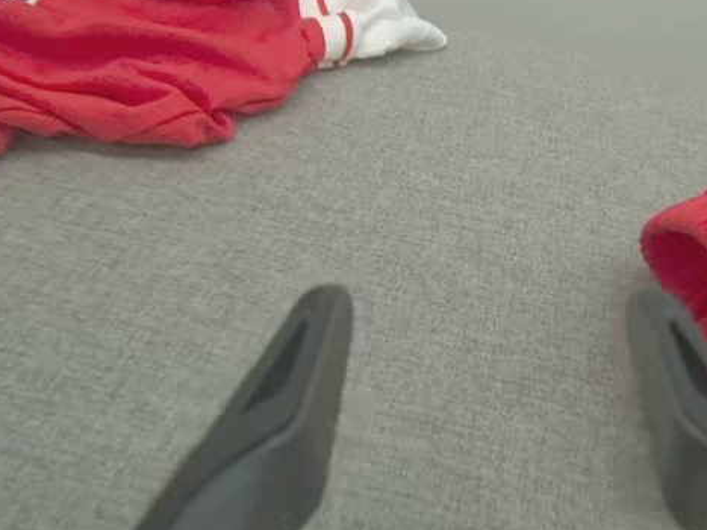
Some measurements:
The jersey at (47, 9) appears at a camera distance of 0.258 m.
Between the point at (126, 267) and the point at (246, 81), the one closer to the camera is the point at (126, 267).
Along the viewing axis, the point at (619, 81) lies beyond the point at (121, 52) by 0.075 m.
In camera coordinates, the point at (324, 135) has a depth of 0.269 m.
Depth comparison of the point at (94, 317) and the point at (685, 462): the farther is the point at (94, 317).
